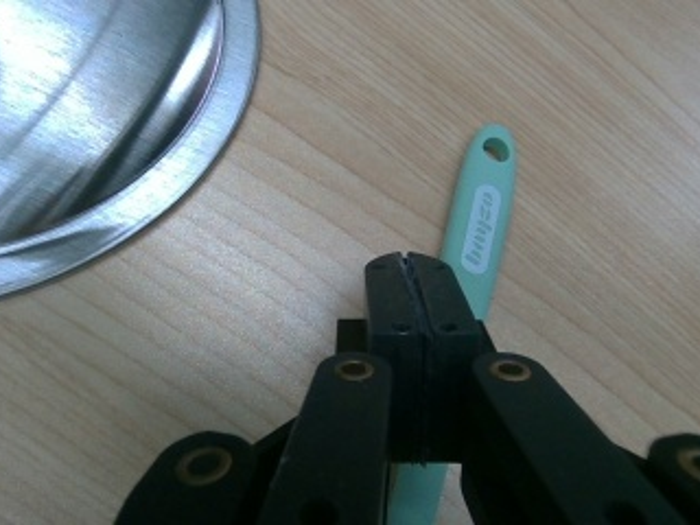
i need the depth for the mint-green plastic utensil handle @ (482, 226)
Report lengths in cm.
Maybe 11.6 cm.
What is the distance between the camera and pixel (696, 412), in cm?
About 12.0 cm.
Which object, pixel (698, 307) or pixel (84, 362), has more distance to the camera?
Pixel (698, 307) sits farther back.
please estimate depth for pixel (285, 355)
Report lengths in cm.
Roughly 10.7 cm.
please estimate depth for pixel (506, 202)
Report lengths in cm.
12.1 cm or so.
